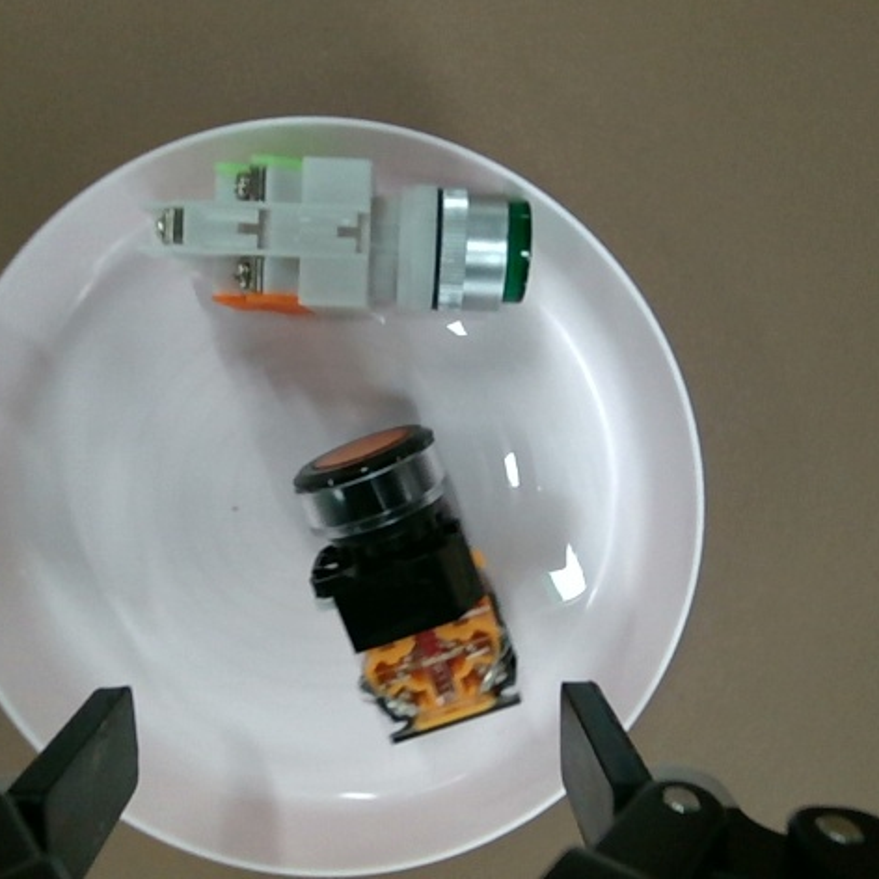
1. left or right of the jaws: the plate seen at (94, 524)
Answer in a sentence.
To line up with the plate seen at (94, 524), the gripper must shift left.
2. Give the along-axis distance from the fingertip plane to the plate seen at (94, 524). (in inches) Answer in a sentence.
The fingertips would draw level with the plate seen at (94, 524) after a forward move of 1.2 in.
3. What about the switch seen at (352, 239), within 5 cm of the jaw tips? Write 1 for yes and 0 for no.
0
